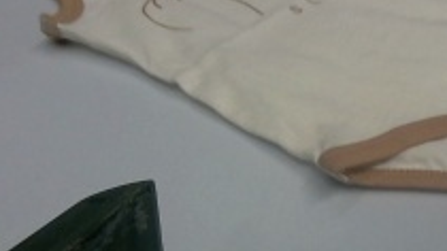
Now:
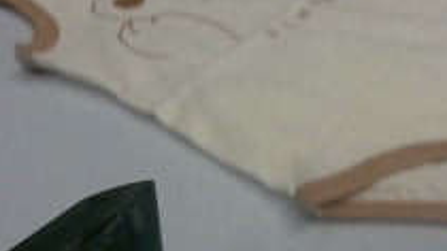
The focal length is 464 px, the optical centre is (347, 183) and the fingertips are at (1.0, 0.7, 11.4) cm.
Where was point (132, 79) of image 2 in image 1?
[155, 50]
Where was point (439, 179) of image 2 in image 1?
out of view
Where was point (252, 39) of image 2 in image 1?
[276, 14]
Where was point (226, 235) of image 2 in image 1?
[247, 200]
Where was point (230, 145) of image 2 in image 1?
[253, 113]
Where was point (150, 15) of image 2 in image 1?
out of view
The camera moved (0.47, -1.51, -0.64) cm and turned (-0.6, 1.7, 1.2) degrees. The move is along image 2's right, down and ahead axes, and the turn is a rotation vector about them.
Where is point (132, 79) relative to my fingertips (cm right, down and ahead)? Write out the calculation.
Match in image 1: (155, 50)
Lens distortion: small
Corrected for the turn = (155, 50) rotated by (0.6, -1.7, -1.2) degrees = (135, 47)
Disparity in y = 47 - 79 = -32 px
Pixels from centre = 47 - 183 = -136 px
Depth = (focal length * move down - pixels from centre * move ahead) / disparity = (464 * (-1.51) - (-136) * (-0.64)) / (-32) = (-700.64 - 87.04) / (-32) = -787.68 / (-32) = 24.6 cm
Right of the camera = (x - centre x) * depth / focal length = (132 - 347) * 24.6 / 464 = -11.4 cm
Down from the camera = (y - centre y) * depth / focal length = (79 - 183) * 24.6 / 464 = -5.5 cm
From the fingertips = (right, down, depth) - fingertips = (-11.4, -5.5, 24.6) - (1.0, 0.7, 11.4) = (-12.4, -6.2, 13.2) cm
Would closing now pinch that exact spot? no
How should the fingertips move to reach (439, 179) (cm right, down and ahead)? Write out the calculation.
Match in image 1: out of view, so can't triangulate
Depth ~ 19.8 cm
Right of the camera = (x - centre x) * depth / focal length = (439 - 347) * 19.8 / 464 = 3.9 cm
Down from the camera = (y - centre y) * depth / focal length = (179 - 183) * 19.8 / 464 = -0.2 cm
From the fingertips = (right, down, depth) - fingertips = (3.9, -0.2, 19.8) - (1.0, 0.7, 11.4) = (2.9, -0.9, 8.4) cm
Would closing now pinch that exact spot? no
